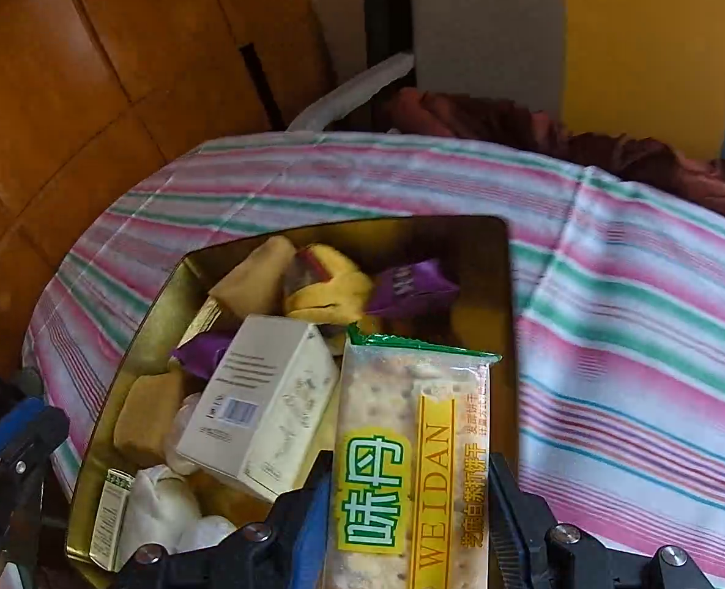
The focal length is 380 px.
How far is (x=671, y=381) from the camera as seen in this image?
171 millimetres

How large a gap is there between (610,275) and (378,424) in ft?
0.756

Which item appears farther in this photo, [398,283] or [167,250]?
[167,250]

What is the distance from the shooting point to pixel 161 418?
22.1 centimetres

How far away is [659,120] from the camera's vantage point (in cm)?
55.9

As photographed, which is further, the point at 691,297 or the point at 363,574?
the point at 691,297

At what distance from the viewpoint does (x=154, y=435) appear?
213 millimetres

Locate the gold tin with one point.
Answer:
[505,276]

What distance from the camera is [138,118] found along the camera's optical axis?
30.32 inches

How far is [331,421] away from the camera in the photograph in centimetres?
22.4

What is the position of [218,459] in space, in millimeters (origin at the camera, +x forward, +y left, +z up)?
(164, 74, -77)

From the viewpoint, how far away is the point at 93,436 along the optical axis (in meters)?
0.210

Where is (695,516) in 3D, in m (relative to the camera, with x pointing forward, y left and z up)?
(0.115, -0.179, -0.112)

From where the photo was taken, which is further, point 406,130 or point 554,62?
point 554,62

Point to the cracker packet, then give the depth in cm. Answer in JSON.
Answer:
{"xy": [411, 494], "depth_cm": 9.5}

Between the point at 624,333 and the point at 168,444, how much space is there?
0.302 meters

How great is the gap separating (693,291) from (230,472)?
1.088ft

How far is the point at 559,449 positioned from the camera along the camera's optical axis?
172 mm

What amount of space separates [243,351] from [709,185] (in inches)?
17.90
